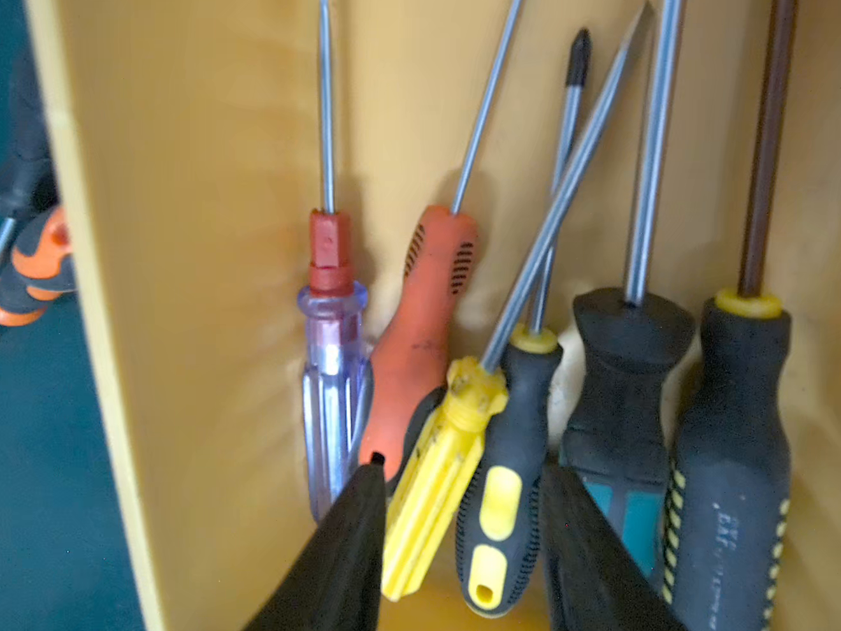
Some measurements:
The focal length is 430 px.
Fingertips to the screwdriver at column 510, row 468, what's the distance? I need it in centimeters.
2.7
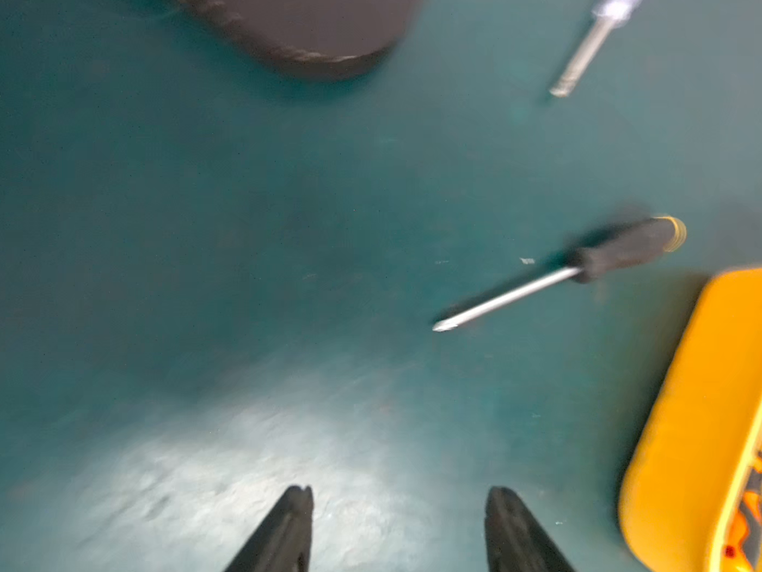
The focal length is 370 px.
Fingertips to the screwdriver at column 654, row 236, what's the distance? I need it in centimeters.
24.9
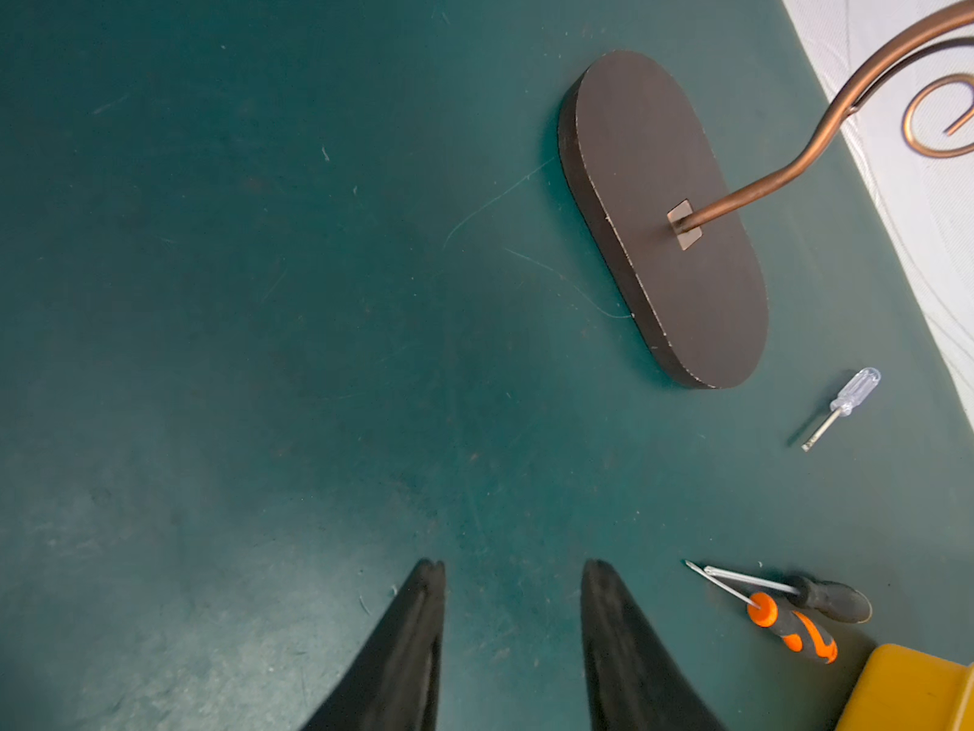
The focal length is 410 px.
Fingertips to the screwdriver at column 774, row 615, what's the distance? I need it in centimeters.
28.5
